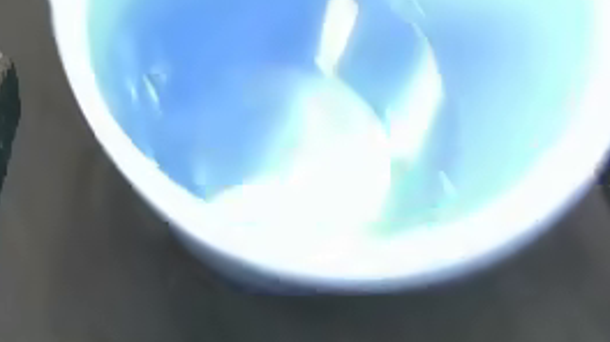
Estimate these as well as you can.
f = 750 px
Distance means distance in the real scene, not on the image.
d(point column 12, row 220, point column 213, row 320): 58 mm.
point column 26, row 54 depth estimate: 196 mm.
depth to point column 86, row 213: 190 mm.
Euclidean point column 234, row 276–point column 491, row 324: 65 mm.
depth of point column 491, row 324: 195 mm.
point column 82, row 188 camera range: 191 mm.
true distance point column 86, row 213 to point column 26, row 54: 48 mm.
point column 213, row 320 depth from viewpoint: 188 mm.
